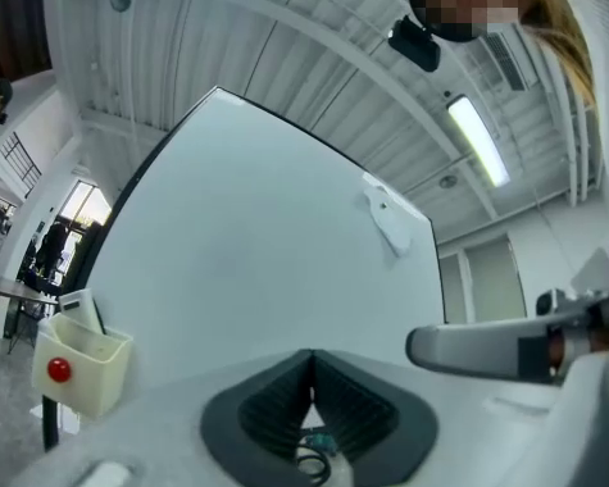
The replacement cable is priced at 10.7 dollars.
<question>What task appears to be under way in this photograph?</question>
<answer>Handling items at a whiteboard</answer>
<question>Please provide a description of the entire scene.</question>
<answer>A large white board with dark edges fills the middle of a wide-angle view, with a cream container bearing a red round piece at its lower left and a white object on its upper right. Dark gripper jaws appear at the bottom and a grey mechanical part extends in from the right. Above are a ribbed white ceiling and a bright rectangular light, and a bright window or doorway is visible on the left.</answer>
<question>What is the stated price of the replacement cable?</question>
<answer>The replacement cable is priced at 10.7 dollars.</answer>
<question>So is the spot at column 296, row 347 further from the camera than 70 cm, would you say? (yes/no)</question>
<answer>no</answer>
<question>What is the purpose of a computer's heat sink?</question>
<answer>A heat sink draws heat away from components such as the processor so that they do not overheat.</answer>
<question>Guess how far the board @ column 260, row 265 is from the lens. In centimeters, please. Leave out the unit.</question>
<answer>37.0</answer>
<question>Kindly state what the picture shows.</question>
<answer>The picture shows a wide-angle view of a large white board in an industrial-style room, with dark gripper jaws in the foreground.</answer>
